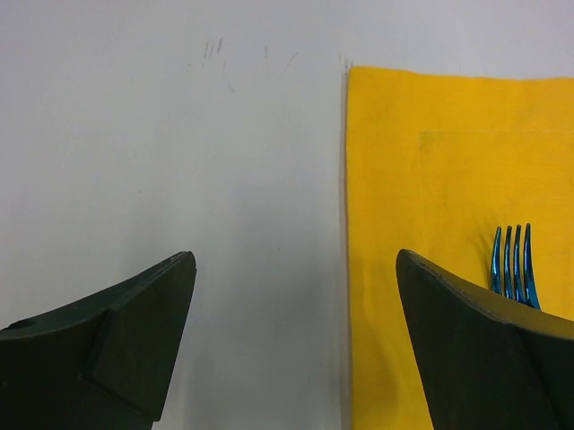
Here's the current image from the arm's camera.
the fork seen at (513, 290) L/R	Right.
